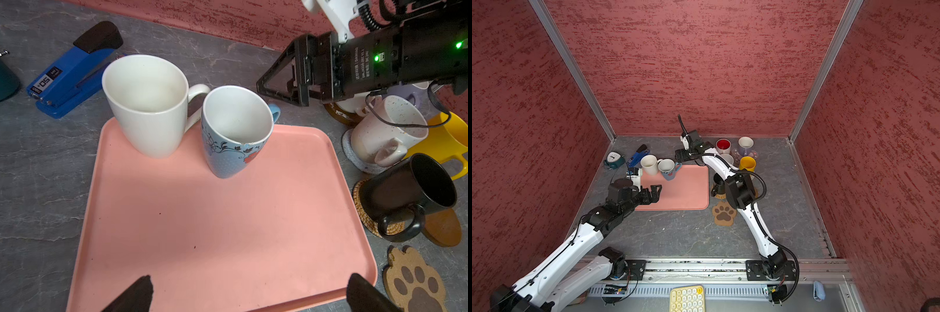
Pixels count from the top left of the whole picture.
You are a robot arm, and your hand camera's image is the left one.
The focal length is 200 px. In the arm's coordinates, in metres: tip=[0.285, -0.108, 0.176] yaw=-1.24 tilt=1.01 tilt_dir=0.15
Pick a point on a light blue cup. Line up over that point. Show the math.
Light blue cup: pixel (235, 133)
Going straight down, the gripper lands at: (209, 291)
Gap right in the image ≈ 0.014 m
Gap up in the image ≈ 0.180 m
Image right, in the arm's axes = (cos(yaw), sin(yaw)) = (cos(-1.24), sin(-1.24)) = (0.325, -0.946)
Image up, in the arm's axes = (-sin(yaw), cos(yaw)) = (0.946, 0.325)
Move = gap right * image right + gap up * image up = 0.014 * (0.325, -0.946) + 0.180 * (0.946, 0.325) = (0.175, 0.045) m
Goal = tip + move = (0.285, -0.108) + (0.175, 0.045) = (0.460, -0.063) m
Length of the move = sqrt(0.175^2 + 0.045^2) = 0.181 m
Lined up to begin with (within 0.02 m)? 0.181 >= 0.02, so no
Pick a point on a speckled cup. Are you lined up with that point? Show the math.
Speckled cup: pixel (387, 133)
Going straight down, the gripper lands at: (209, 291)
Gap right in the image ≈ 0.267 m
Gap up in the image ≈ 0.214 m
Image right, in the arm's axes = (cos(yaw), sin(yaw)) = (cos(-1.24), sin(-1.24)) = (0.325, -0.946)
Image up, in the arm's axes = (-sin(yaw), cos(yaw)) = (0.946, 0.325)
Move = gap right * image right + gap up * image up = 0.267 * (0.325, -0.946) + 0.214 * (0.946, 0.325) = (0.289, -0.183) m
Goal = tip + move = (0.285, -0.108) + (0.289, -0.183) = (0.574, -0.291) m
Length of the move = sqrt(0.289^2 + (-0.183)^2) = 0.342 m
Lined up (within 0.02 m)? 0.342 >= 0.02, so no
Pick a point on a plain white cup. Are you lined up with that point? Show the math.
Plain white cup: pixel (147, 105)
Going straight down, the gripper lands at: (209, 291)
Gap right in the image ≈ -0.105 m
Gap up in the image ≈ 0.202 m
Image right, in the arm's axes = (cos(yaw), sin(yaw)) = (cos(-1.24), sin(-1.24)) = (0.325, -0.946)
Image up, in the arm's axes = (-sin(yaw), cos(yaw)) = (0.946, 0.325)
Move = gap right * image right + gap up * image up = -0.105 * (0.325, -0.946) + 0.202 * (0.946, 0.325) = (0.157, 0.165) m
Goal = tip + move = (0.285, -0.108) + (0.157, 0.165) = (0.442, 0.057) m
Length of the move = sqrt(0.157^2 + 0.165^2) = 0.228 m
Lined up (within 0.02 m)? 0.228 >= 0.02, so no
